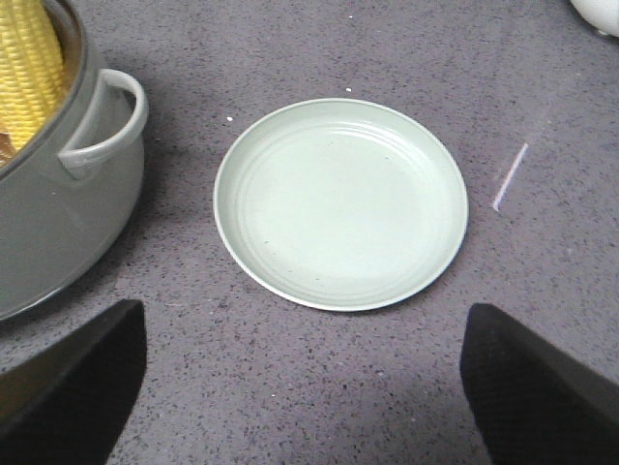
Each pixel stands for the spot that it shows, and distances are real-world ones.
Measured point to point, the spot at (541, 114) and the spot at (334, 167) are 21.0 cm apart.
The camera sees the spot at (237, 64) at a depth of 49.1 cm.
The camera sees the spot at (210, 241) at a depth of 38.4 cm.
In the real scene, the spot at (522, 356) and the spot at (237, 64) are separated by 45.2 cm, point to point.
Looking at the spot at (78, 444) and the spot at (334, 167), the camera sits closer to the spot at (78, 444).
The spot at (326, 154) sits 41.7 cm from the camera.
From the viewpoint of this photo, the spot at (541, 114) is 45.9 cm away.
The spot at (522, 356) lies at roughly 9.3 cm from the camera.
